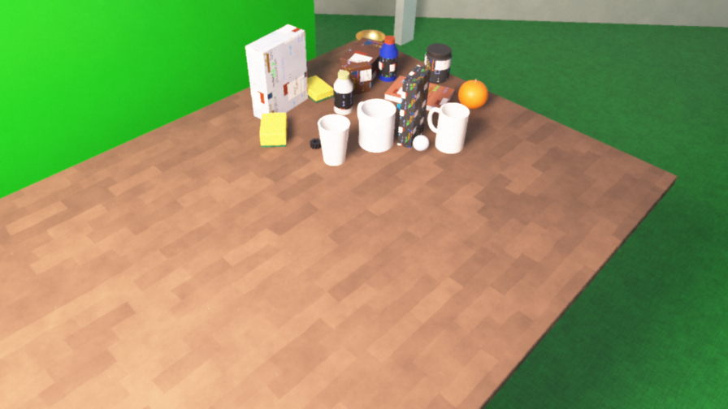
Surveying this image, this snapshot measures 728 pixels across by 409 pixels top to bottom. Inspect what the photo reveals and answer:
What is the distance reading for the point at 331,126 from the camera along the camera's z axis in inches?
53.76

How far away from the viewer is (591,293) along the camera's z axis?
7.346 feet

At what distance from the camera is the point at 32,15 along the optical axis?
1.369 metres

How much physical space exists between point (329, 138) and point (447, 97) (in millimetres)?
450

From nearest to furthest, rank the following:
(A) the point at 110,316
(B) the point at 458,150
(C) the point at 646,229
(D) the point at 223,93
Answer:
(A) the point at 110,316, (B) the point at 458,150, (D) the point at 223,93, (C) the point at 646,229

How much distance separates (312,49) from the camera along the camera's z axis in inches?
84.18

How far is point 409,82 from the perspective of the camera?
131.7 cm

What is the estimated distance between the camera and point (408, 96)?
134.1cm

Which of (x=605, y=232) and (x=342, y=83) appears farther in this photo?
(x=342, y=83)

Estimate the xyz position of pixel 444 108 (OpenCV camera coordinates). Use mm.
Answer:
(201, -242, 1406)

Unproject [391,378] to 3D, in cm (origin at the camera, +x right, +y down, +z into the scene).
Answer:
(4.6, 29.6, 95.0)

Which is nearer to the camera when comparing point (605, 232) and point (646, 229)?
point (605, 232)

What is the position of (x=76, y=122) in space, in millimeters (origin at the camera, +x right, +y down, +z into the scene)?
(-813, -233, 1584)

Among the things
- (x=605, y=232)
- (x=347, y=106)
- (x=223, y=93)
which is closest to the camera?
(x=605, y=232)

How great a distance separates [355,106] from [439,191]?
0.413 meters

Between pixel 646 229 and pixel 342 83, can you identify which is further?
pixel 646 229

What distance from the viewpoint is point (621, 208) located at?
128.6cm

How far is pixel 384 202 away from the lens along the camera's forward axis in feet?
4.203

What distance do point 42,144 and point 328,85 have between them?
2.647ft

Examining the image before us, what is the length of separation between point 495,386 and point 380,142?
67.6 cm

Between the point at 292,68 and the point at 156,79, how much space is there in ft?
1.623

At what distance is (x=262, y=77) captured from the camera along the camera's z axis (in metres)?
1.418

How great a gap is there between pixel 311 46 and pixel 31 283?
136.3 cm
